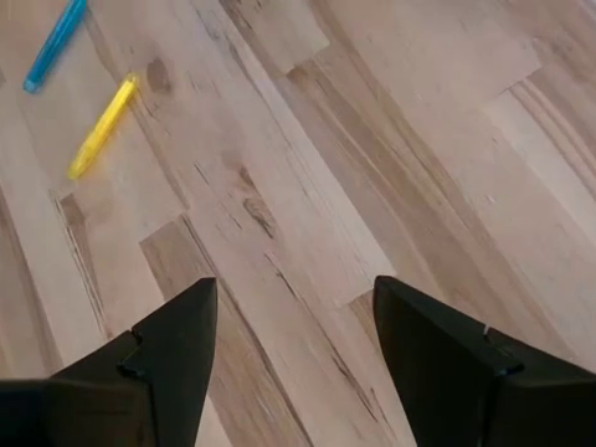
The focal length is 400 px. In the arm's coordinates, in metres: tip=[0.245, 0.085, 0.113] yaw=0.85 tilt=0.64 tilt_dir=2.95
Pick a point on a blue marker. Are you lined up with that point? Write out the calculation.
Blue marker: pixel (71, 18)
Going straight down, the gripper lands at: (359, 294)
Error right in the image ≈ -0.212 m
Error up in the image ≈ 0.214 m
Image right, in the arm's axes = (cos(yaw), sin(yaw)) = (cos(0.85), sin(0.85)) = (0.660, 0.751)
Image up, in the arm's axes = (-sin(yaw), cos(yaw)) = (-0.751, 0.660)
Move = error right × image right + error up × image up = -0.212 × (0.660, 0.751) + 0.214 × (-0.751, 0.660) = (-0.301, -0.018) m
New position = tip + move = (0.245, 0.085) + (-0.301, -0.018) = (-0.056, 0.067) m
Distance to move = √((-0.301)² + (-0.018)²) = 0.302 m
Lined up (within 0.02 m)? 0.302 ≥ 0.02, so no
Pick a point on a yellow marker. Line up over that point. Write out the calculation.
Yellow marker: pixel (96, 140)
Going straight down, the gripper lands at: (359, 294)
Error right in the image ≈ -0.179 m
Error up in the image ≈ 0.108 m
Image right, in the arm's axes = (cos(yaw), sin(yaw)) = (cos(0.85), sin(0.85)) = (0.660, 0.751)
Image up, in the arm's axes = (-sin(yaw), cos(yaw)) = (-0.751, 0.660)
Move = error right × image right + error up × image up = -0.179 × (0.660, 0.751) + 0.108 × (-0.751, 0.660) = (-0.199, -0.063) m
New position = tip + move = (0.245, 0.085) + (-0.199, -0.063) = (0.046, 0.022) m
Distance to move = √((-0.199)² + (-0.063)²) = 0.209 m
Already lined up (within 0.02 m)? 0.209 ≥ 0.02, so no
